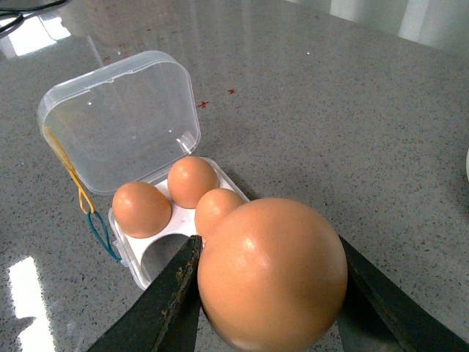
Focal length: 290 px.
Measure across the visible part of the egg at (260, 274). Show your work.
Physical span ≈ 4.0 cm
Edges: (198, 274), (346, 274)
Span in the image = 346 − 198 = 148 px
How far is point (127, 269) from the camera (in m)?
0.241
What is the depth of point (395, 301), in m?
0.067
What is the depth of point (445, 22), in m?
0.424
